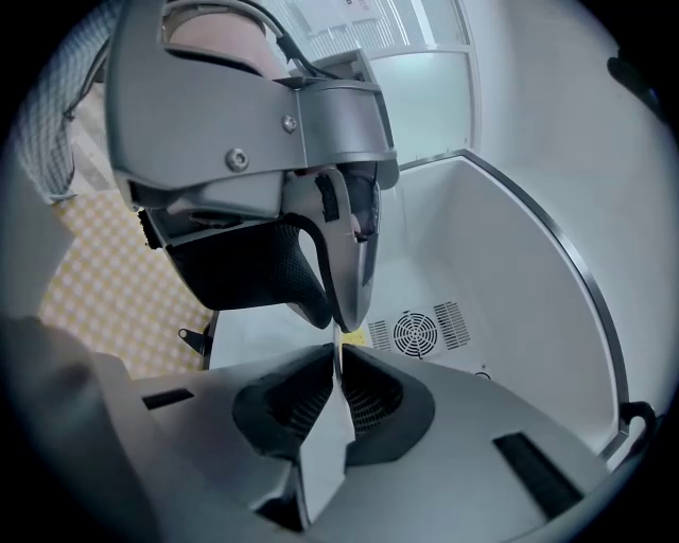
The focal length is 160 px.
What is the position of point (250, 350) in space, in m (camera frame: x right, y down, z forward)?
(-0.145, 0.136, 0.223)

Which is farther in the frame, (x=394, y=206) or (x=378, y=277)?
(x=378, y=277)

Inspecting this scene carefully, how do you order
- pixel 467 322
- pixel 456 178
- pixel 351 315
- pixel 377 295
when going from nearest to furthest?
pixel 351 315 → pixel 456 178 → pixel 467 322 → pixel 377 295

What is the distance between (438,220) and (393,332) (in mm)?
235

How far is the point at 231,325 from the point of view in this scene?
0.684 feet

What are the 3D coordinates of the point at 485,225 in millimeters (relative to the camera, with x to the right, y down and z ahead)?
(205, -59, 177)

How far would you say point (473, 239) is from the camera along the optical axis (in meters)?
0.214

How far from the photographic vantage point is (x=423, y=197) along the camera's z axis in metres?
0.233

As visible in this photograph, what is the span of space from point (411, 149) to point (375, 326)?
157.2 cm

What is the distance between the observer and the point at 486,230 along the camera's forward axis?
17.8 centimetres

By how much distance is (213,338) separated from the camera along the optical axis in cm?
17.7

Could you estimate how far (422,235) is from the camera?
309 millimetres

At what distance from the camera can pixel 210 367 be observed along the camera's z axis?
157mm

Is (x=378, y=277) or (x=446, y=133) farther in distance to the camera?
(x=446, y=133)

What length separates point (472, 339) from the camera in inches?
8.91

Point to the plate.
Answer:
(320,461)

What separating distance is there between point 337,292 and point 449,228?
29.8 cm
